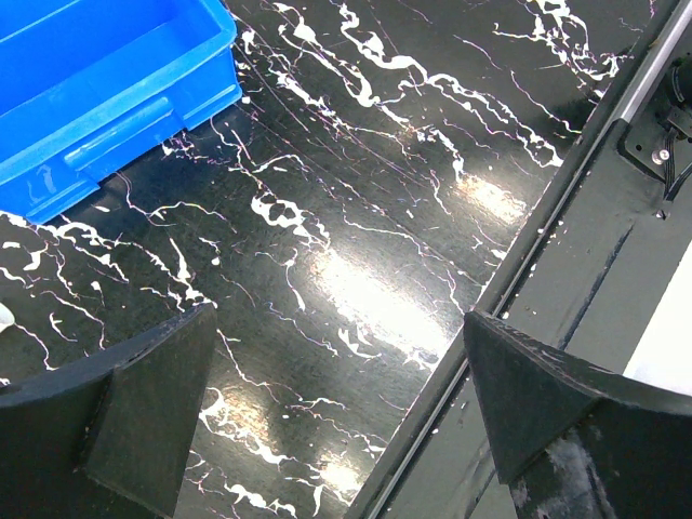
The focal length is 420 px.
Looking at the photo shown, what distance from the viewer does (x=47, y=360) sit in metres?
0.308

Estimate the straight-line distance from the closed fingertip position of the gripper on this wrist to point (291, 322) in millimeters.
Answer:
194

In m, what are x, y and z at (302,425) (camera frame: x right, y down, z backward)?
(-0.035, 0.127, -0.329)

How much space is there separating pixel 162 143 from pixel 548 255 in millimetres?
340

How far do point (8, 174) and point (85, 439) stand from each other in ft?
0.780

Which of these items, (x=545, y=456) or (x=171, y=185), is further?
(x=171, y=185)

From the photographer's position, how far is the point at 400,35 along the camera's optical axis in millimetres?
374

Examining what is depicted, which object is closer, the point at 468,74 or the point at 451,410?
the point at 451,410

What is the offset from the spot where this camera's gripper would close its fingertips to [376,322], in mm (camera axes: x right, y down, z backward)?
(26, 29, -196)

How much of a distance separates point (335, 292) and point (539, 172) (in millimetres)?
215

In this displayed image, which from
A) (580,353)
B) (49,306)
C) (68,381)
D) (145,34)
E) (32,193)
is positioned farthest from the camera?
(580,353)

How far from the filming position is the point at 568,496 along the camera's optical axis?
0.271ft

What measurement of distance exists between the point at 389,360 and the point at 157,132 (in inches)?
9.88

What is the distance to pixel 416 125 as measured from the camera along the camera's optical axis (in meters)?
0.368

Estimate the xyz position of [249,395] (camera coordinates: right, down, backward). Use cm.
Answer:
(-7.6, 10.2, -32.6)

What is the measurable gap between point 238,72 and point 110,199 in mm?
146

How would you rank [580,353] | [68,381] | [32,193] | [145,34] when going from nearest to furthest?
[68,381] → [32,193] → [145,34] → [580,353]

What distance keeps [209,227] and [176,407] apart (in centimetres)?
24.1

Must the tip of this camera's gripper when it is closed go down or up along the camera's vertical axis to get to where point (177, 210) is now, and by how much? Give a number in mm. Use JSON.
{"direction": "up", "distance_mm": 61}

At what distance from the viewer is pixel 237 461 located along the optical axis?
1.049 feet

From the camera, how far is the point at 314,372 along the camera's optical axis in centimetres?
33.5

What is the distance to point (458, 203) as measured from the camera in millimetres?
366

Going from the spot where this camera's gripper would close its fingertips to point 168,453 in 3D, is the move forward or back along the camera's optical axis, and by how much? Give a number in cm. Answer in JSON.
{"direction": "back", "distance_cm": 4.3}

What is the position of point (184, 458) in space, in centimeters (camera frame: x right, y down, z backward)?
(-4.6, 5.6, -11.9)

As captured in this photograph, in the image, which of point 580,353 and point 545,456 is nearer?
point 545,456

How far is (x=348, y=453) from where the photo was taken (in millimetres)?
332

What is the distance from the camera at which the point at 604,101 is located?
398 mm
